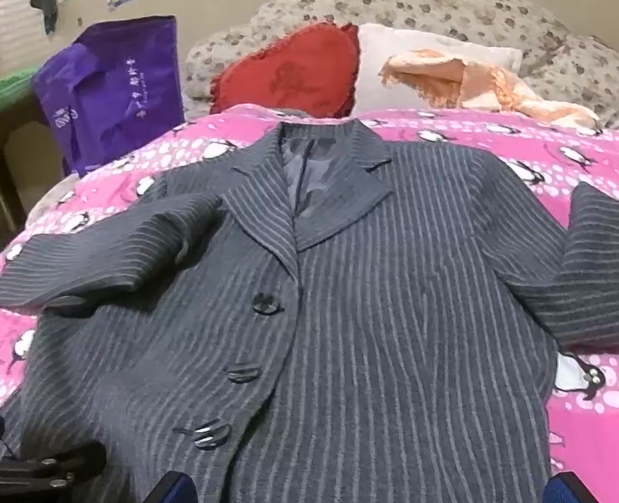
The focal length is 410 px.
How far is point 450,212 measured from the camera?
38.1 centimetres

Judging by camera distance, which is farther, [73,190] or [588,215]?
[73,190]

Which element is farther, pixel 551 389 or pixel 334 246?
pixel 334 246

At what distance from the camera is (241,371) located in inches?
9.94

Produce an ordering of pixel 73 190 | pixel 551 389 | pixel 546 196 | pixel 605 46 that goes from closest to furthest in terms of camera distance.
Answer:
pixel 551 389
pixel 546 196
pixel 73 190
pixel 605 46

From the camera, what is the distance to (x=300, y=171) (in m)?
0.46

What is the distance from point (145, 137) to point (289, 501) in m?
0.84

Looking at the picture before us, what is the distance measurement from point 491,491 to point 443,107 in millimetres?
833

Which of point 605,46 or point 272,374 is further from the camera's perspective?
point 605,46

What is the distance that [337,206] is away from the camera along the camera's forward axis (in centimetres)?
41.7

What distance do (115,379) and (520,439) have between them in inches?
10.51

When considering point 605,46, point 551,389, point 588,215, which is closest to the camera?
point 551,389

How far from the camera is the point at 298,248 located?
369 millimetres

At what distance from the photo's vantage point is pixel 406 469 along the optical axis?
0.584 feet

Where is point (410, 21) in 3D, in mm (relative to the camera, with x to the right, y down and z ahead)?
(236, -636, 966)

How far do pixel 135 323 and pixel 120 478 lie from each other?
146mm

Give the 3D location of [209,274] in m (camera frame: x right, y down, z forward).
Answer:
(-0.088, 0.018, 0.356)

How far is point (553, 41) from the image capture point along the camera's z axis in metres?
0.87

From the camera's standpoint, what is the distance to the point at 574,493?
0.226ft

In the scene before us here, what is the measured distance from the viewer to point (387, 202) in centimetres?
41.6

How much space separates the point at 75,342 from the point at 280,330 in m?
0.18

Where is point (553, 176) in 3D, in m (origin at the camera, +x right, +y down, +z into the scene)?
(0.277, -0.103, 0.422)

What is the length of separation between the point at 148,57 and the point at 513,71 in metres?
0.82
